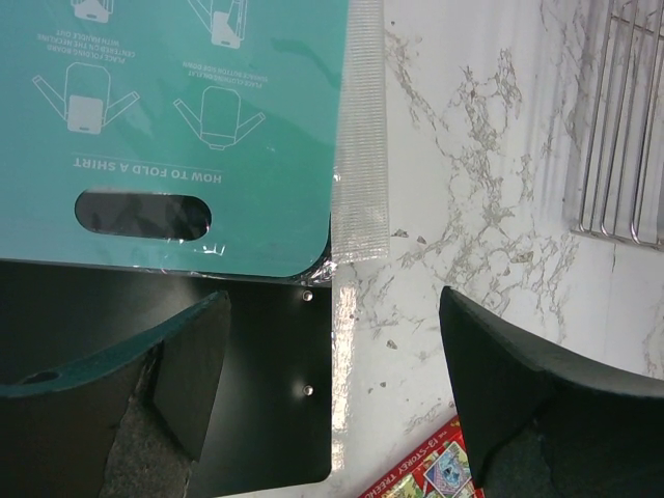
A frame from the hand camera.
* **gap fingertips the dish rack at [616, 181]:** 38.8 centimeters
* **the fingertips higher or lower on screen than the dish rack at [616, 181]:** lower
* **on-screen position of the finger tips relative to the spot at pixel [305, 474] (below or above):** above
